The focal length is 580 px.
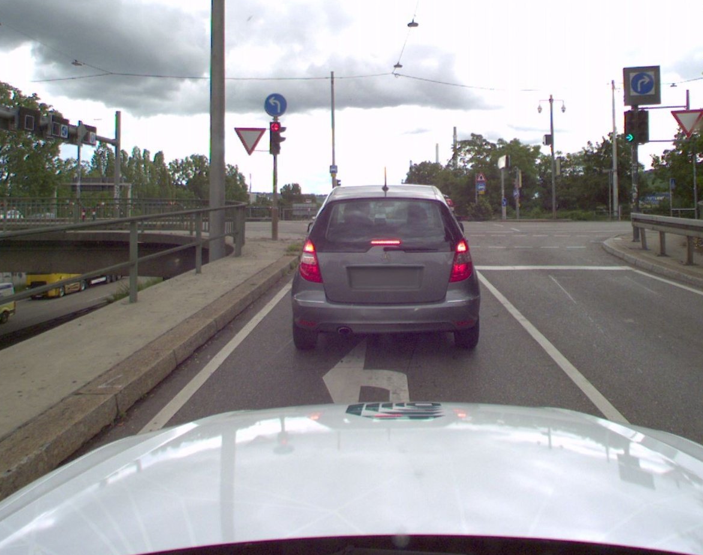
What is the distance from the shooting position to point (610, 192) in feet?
153

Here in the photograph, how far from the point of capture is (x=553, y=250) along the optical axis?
14.2m

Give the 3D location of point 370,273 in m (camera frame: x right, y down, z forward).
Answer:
(0.19, -0.05, 5.23)

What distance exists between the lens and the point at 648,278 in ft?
31.2

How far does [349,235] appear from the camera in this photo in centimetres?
528

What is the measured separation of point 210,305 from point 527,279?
17.2 feet

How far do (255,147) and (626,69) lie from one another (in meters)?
10.0

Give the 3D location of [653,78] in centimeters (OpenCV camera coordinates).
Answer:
(793, -507, 1412)

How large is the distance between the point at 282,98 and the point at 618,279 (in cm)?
969

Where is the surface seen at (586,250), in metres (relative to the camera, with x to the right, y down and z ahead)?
(5.85, -0.66, 14.10)

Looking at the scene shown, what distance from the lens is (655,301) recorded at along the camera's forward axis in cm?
765

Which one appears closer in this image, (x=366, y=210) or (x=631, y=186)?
(x=366, y=210)

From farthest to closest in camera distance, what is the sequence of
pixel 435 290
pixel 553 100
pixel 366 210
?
pixel 553 100
pixel 366 210
pixel 435 290

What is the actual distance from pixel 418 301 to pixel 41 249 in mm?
16950

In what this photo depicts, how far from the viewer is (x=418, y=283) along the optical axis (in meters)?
5.21

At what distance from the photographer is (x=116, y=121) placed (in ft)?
136

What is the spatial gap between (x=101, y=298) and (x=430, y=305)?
51481mm

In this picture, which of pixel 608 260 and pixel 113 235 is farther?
pixel 113 235

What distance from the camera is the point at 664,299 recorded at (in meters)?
7.73

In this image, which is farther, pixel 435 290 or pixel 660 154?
pixel 660 154

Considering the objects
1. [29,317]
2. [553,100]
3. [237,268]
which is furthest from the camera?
[29,317]

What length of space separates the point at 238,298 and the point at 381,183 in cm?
246

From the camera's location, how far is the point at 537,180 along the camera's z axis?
169 feet
